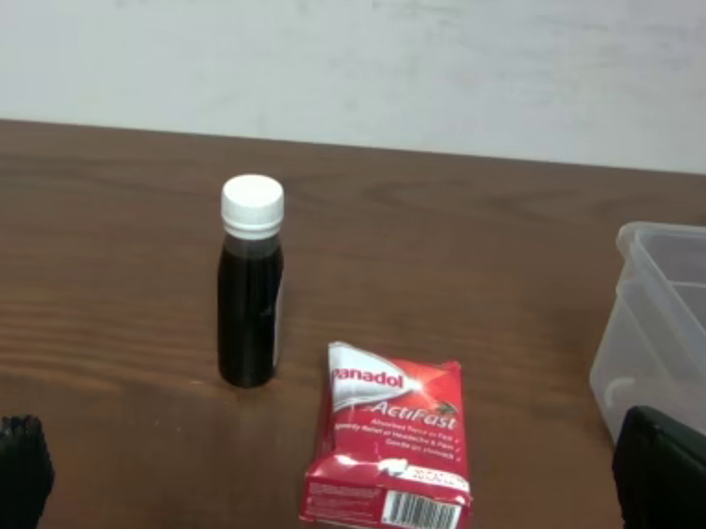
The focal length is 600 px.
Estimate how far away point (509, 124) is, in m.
0.586
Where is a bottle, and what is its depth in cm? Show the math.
Pixel: (253, 192)
Edge pixels: (218, 281), (281, 281)
Span in pixels = 281 - 218 = 63 px
Real span ≈ 3.1 cm
Distance from the camera = focal length × real span / span in pixels = 600 × 3.1 / 63 = 29.5 cm
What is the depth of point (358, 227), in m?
0.478
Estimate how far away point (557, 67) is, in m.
0.555
